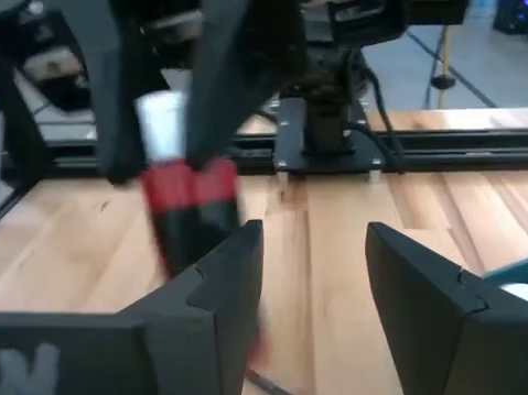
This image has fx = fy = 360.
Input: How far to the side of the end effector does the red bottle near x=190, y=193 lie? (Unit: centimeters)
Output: left 4.3
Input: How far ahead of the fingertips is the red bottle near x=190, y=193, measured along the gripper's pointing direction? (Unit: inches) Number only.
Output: 0.6
